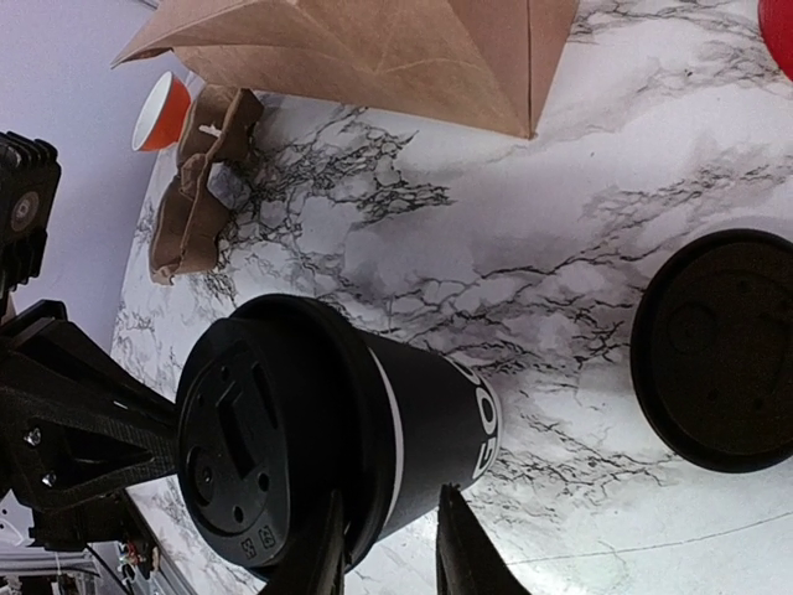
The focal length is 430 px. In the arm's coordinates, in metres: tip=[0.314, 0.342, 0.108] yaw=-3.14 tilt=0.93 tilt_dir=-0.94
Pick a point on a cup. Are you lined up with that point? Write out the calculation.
Cup: at (301, 405)
Going straight down, the gripper lands at: (390, 510)
Error right in the image ~ -0.015 m
Error up in the image ~ 0.025 m
Image right, in the arm's axes = (cos(yaw), sin(yaw)) = (cos(-3.14), sin(-3.14)) = (-1.000, -0.002)
Image up, in the arm's axes = (-sin(yaw), cos(yaw)) = (0.002, -1.000)
Move = error right * image right + error up * image up = -0.015 * (-1.000, -0.002) + 0.025 * (0.002, -1.000) = (0.015, -0.025) m
Target = tip + move = (0.314, 0.342) + (0.015, -0.025) = (0.329, 0.317) m
Distance to move = sqrt(0.015**2 + (-0.025)**2) = 0.029 m
Lined up (within 0.02 m)? 0.029 >= 0.02, so no
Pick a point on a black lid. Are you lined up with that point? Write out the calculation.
Black lid: at (711, 341)
Going straight down, the gripper lands at: (390, 510)
Error right in the image ~ 0.078 m
Error up in the image ~ 0.039 m
Image right, in the arm's axes = (cos(yaw), sin(yaw)) = (cos(-3.14), sin(-3.14)) = (-1.000, -0.002)
Image up, in the arm's axes = (-sin(yaw), cos(yaw)) = (0.002, -1.000)
Move = error right * image right + error up * image up = 0.078 * (-1.000, -0.002) + 0.039 * (0.002, -1.000) = (-0.078, -0.039) m
Target = tip + move = (0.314, 0.342) + (-0.078, -0.039) = (0.236, 0.303) m
Distance to move = sqrt((-0.078)**2 + (-0.039)**2) = 0.087 m
Lined up (within 0.02 m)? 0.087 >= 0.02, so no
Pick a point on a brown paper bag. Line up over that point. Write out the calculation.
Brown paper bag: at (472, 62)
Going straight down, the gripper lands at: (390, 510)
Error right in the image ~ 0.015 m
Error up in the image ~ 0.150 m
Image right, in the arm's axes = (cos(yaw), sin(yaw)) = (cos(-3.14), sin(-3.14)) = (-1.000, -0.002)
Image up, in the arm's axes = (-sin(yaw), cos(yaw)) = (0.002, -1.000)
Move = error right * image right + error up * image up = 0.015 * (-1.000, -0.002) + 0.150 * (0.002, -1.000) = (-0.015, -0.150) m
Target = tip + move = (0.314, 0.342) + (-0.015, -0.150) = (0.299, 0.192) m
Distance to move = sqrt((-0.015)**2 + (-0.150)**2) = 0.151 m
Already lined up (within 0.02 m)? 0.151 >= 0.02, so no
